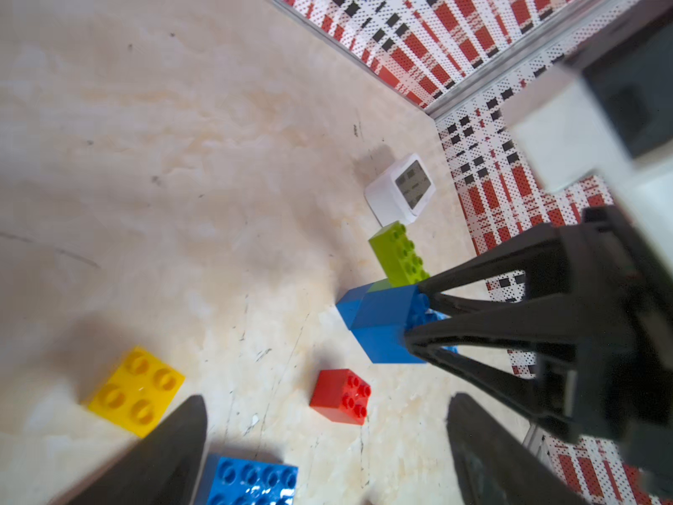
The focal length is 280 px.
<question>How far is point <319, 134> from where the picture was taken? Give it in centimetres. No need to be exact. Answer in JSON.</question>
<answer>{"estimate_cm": 38}</answer>
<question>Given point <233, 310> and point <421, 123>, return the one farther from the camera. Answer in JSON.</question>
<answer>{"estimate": "point <421, 123>"}</answer>
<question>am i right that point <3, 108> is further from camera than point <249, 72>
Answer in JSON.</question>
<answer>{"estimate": false}</answer>
